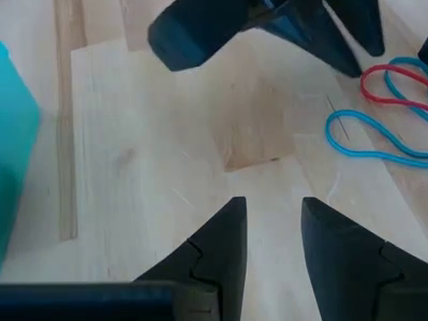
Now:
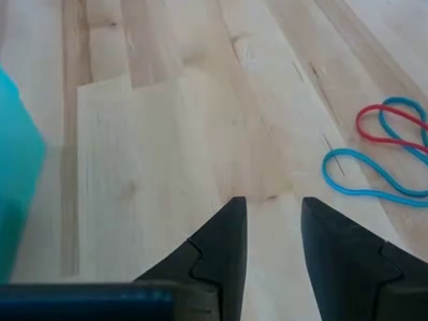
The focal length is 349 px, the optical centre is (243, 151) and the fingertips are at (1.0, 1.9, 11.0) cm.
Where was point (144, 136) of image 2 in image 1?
[142, 101]
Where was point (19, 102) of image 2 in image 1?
[10, 63]
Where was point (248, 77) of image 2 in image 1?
[249, 40]
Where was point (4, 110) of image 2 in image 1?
out of view
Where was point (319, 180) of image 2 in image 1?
[322, 141]
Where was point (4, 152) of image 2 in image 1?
out of view
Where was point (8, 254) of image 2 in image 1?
[6, 217]
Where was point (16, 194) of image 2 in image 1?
[10, 160]
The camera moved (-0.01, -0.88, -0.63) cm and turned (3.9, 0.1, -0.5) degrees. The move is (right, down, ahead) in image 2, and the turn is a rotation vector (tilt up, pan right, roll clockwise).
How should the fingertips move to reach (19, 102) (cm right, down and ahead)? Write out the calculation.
Match in image 1: (10, 63)
Lens distortion: small
With the camera's turn undone = (10, 63) rotated by (-3.9, -0.1, 0.5) degrees = (13, 86)
Shift in y = 86 - 102 = -16 px
Pixels from centre = 86 - 151 = -65 px
Depth = (focal length * move down - pixels from centre * move ahead) / shift = (349 * (-0.88) - (-65) * (-0.63)) / (-16) = (-307.12 - 40.95) / (-16) = -348.07 / (-16) = 21.8 cm
Right of the camera = (x - centre x) * depth / focal length = (19 - 243) * 21.8 / 349 = -14.0 cm
Down from the camera = (y - centre y) * depth / focal length = (102 - 151) * 21.8 / 349 = -3.1 cm
Offset = (right, down, depth) - fingertips = (-14.0, -3.1, 21.8) - (1.0, 1.9, 11.0) = (-15.0, -5.0, 10.8) cm
Between the fingers? no
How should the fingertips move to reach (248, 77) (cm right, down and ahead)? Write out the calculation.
Match in image 1: (249, 40)
Lens distortion: small, but the shift is too small to rely on once the turn is undone
Depth ≈ 27.1 cm
Right of the camera = (x - centre x) * depth / focal length = (248 - 243) * 27.1 / 349 = 0.4 cm
Down from the camera = (y - centre y) * depth / focal length = (77 - 151) * 27.1 / 349 = -5.7 cm
Offset = (right, down, depth) - fingertips = (0.4, -5.7, 27.1) - (1.0, 1.9, 11.0) = (-0.6, -7.6, 16.1) cm
Between the fingers? no
